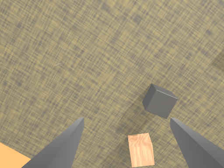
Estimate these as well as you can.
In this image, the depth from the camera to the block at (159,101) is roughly 227 millimetres.
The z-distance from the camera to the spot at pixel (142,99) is 259 millimetres.
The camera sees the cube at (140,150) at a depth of 246 millimetres.
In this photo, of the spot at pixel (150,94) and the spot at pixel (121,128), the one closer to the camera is the spot at pixel (150,94).
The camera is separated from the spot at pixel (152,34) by 235 millimetres.
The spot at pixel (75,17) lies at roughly 231 millimetres from the camera.
